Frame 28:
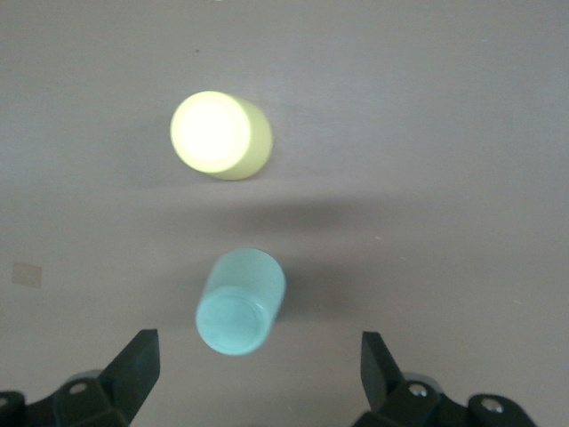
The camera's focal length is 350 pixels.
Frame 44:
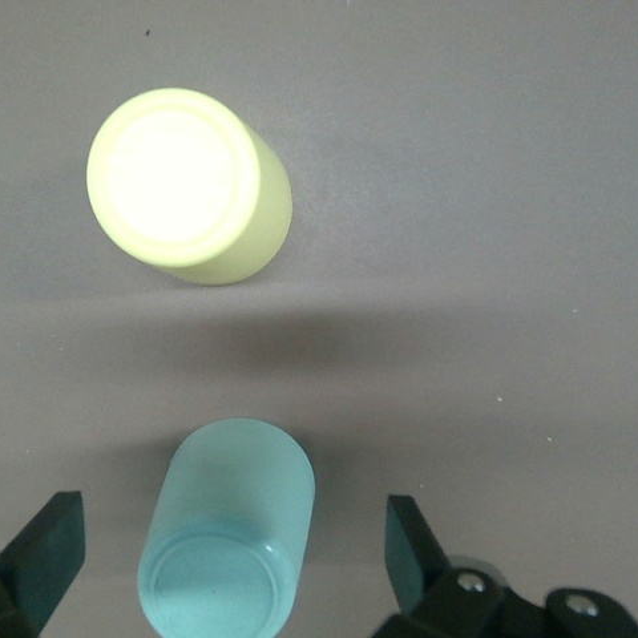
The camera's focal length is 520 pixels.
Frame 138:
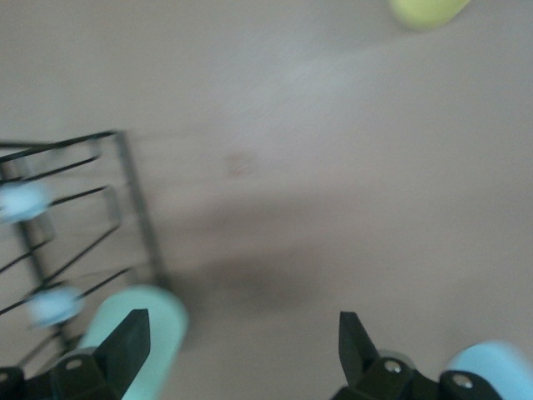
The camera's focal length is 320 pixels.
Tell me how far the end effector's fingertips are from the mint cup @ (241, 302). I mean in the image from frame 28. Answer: It measures 3.7 in.
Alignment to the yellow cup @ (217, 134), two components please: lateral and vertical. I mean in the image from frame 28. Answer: It needs 1.4 in left and 4.2 in up.
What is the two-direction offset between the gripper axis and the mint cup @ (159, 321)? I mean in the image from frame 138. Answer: Needs 3.3 in left and 2.4 in down to point at the mint cup @ (159, 321).
